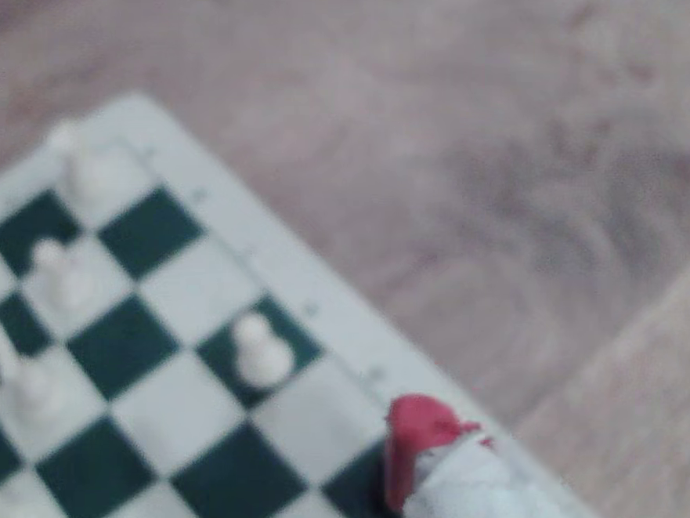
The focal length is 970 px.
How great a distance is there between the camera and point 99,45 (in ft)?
1.390

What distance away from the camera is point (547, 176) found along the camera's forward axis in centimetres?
35.7

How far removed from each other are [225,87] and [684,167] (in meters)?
0.191

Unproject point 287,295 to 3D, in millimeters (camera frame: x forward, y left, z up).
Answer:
(343, 20, -13)

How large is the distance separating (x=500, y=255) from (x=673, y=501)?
11.0cm

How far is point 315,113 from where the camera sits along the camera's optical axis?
0.386m

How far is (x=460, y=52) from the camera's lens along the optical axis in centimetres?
39.5

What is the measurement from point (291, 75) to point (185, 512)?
0.615 ft

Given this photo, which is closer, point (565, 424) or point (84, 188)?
point (565, 424)

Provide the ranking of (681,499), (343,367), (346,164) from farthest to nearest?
(346,164), (343,367), (681,499)

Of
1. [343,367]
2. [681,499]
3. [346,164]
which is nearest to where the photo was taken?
[681,499]

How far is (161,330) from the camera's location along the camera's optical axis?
0.341 metres

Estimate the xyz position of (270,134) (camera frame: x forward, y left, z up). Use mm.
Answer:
(383, 29, 50)

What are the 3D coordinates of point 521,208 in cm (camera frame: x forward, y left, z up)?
(35.1, -6.5, 1.8)

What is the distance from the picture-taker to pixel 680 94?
370 mm

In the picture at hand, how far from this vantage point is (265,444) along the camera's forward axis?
1.032 ft

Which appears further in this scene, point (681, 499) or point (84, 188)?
point (84, 188)

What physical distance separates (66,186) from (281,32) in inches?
4.58

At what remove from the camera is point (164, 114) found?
0.393 m

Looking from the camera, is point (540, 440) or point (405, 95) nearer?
point (540, 440)

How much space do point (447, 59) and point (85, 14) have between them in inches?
6.87

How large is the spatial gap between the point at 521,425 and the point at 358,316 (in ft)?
0.227

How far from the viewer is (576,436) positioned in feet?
0.998
